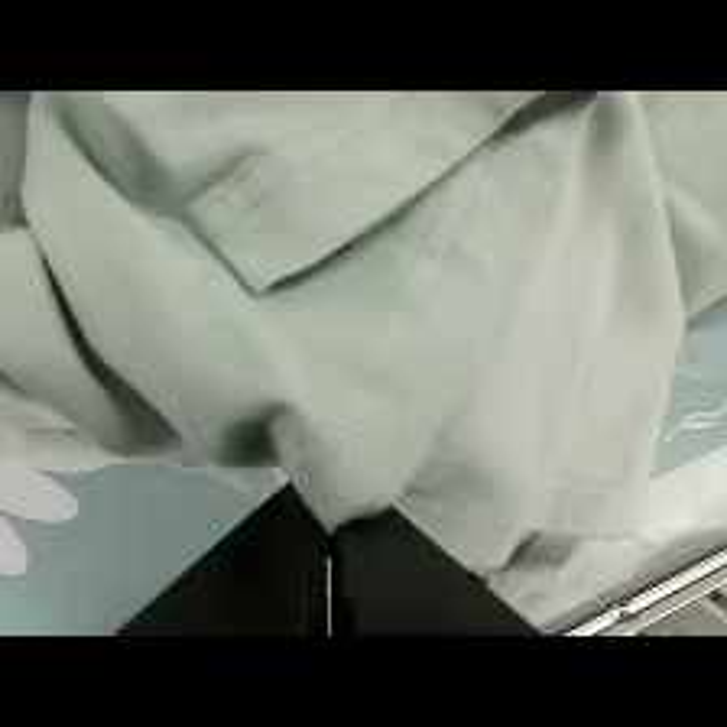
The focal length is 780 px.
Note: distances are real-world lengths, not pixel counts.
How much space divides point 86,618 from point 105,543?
2.5 cm

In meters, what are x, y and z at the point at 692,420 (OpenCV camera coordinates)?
(0.141, 0.018, 0.310)

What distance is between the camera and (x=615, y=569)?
327 mm

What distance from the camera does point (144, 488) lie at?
0.727 feet

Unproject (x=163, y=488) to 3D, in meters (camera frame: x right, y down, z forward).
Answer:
(-0.050, 0.032, 0.224)

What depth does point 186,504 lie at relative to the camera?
230 mm

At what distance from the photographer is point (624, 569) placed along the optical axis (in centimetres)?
33.0

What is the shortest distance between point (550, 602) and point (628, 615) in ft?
0.14

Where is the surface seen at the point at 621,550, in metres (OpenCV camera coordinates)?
(0.117, 0.072, 0.324)

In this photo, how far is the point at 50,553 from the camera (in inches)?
8.57

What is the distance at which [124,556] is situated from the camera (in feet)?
0.75

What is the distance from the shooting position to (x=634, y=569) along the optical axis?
333 mm

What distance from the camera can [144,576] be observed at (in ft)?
0.76

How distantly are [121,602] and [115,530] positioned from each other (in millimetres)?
25

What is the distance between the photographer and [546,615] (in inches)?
12.53

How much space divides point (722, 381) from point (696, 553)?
0.09 meters
